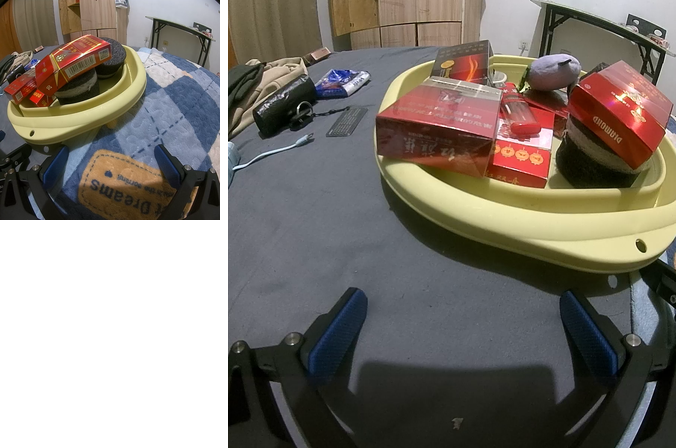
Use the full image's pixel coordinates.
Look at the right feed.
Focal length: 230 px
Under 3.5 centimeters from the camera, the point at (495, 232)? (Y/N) N.
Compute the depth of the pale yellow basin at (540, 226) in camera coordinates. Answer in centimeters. Around 7.9 centimeters.
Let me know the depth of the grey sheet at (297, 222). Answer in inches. Around 5.1 inches.
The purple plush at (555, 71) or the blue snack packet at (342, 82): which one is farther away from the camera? The blue snack packet.
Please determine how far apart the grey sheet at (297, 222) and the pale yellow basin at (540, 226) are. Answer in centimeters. Around 14.4 centimeters.
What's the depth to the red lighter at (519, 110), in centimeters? Around 14.5 centimeters.
